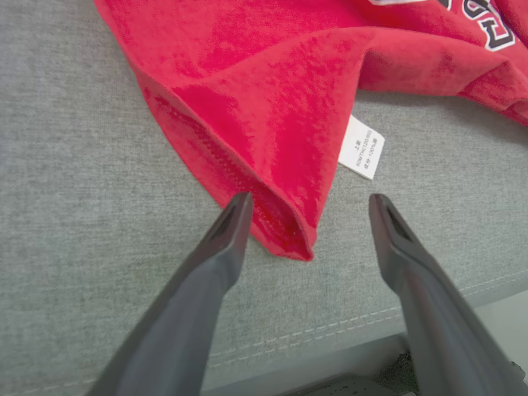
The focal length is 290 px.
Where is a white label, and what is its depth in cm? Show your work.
Pixel: (361, 146)
Opposite edges: (354, 172), (368, 126)
Size in the image = sqrt((368 - 354)^2 + (172 - 126)^2) = 48 px
Actual size ≈ 2.7 cm
Distance from the camera = focal length * actual size / size in the image = 290 * 2.7 / 48 = 16.3 cm
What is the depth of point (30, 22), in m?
0.103
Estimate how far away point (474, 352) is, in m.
0.055
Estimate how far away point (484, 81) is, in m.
0.155
